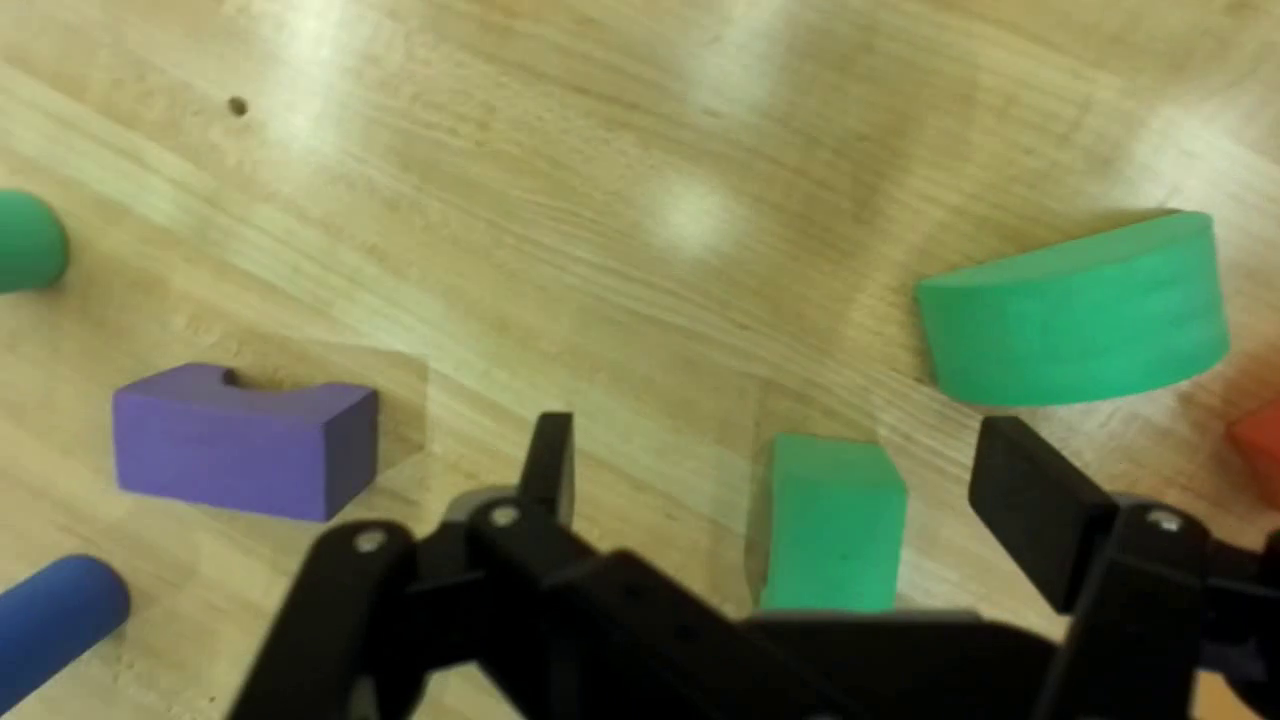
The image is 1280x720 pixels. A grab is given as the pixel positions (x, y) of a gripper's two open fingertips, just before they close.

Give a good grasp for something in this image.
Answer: [[906, 348], [1225, 266]]

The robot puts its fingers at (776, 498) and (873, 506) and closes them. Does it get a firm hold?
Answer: No

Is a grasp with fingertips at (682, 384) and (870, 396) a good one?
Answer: No

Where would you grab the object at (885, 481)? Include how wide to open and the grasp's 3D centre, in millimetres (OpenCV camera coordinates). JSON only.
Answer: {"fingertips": [[734, 496], [918, 508]], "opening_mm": 61, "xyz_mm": [62, 48, 249]}

